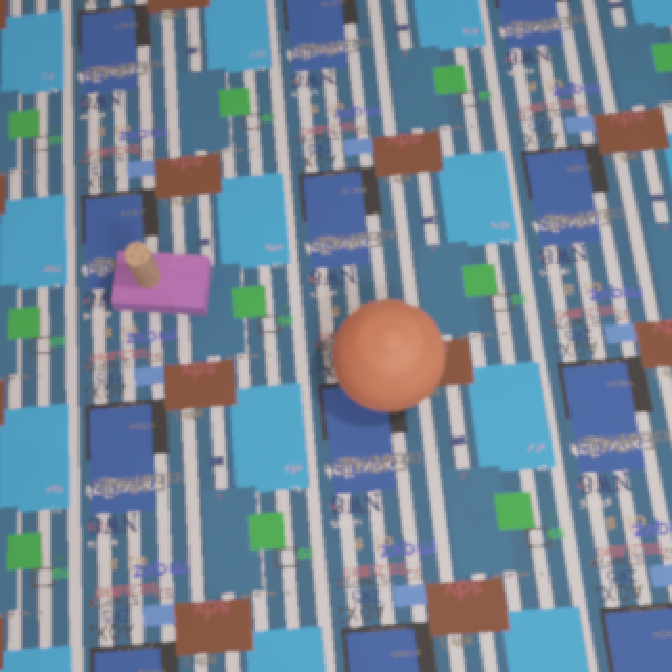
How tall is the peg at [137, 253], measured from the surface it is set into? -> 4.0 centimetres.
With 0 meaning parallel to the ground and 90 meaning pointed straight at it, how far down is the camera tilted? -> 71 deg.
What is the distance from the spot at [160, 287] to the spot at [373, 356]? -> 16.5 centimetres.
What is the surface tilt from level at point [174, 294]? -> 2 deg.
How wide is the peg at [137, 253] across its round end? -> 1.7 centimetres.
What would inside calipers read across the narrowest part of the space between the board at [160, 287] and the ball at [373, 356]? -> 9.4 centimetres.
